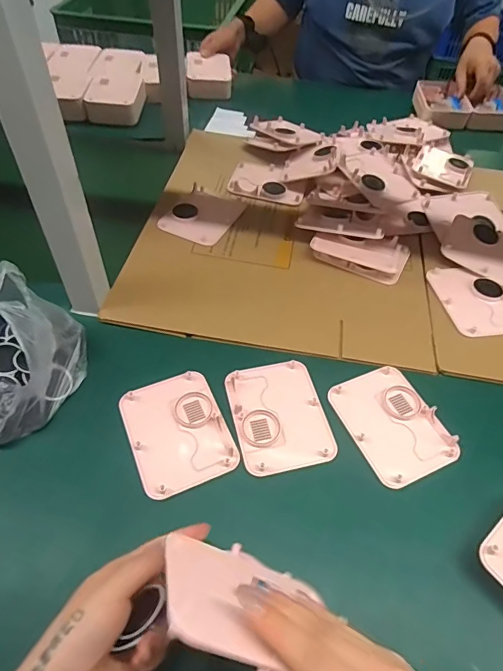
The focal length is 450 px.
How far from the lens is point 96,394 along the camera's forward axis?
486 millimetres

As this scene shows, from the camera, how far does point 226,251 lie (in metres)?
0.649

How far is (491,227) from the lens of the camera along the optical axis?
0.681m

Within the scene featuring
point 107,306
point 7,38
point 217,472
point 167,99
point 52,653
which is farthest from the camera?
point 167,99

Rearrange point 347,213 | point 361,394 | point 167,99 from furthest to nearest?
point 167,99
point 347,213
point 361,394

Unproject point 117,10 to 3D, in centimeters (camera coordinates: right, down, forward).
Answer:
(-42.3, -102.2, 140.6)

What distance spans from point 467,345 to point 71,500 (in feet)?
1.568

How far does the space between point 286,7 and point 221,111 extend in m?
0.396

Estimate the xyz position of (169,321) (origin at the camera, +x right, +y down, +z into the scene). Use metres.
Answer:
(-0.105, -0.018, 0.567)

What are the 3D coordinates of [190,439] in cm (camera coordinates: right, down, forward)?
(-6.3, 10.8, 46.2)

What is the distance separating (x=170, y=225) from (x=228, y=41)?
2.141 feet

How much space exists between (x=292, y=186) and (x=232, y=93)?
400 millimetres

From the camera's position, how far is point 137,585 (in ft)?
0.981

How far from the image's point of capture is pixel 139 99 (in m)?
0.891

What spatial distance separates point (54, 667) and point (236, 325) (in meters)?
0.388

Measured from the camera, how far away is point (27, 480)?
43.2 centimetres

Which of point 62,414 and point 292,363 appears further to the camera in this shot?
point 292,363

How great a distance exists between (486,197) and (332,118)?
2.142 ft

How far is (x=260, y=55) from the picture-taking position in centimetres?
175.5

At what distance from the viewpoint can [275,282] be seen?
62.2 centimetres

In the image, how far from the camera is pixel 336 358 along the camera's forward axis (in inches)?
21.05

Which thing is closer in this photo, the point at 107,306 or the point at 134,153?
the point at 107,306
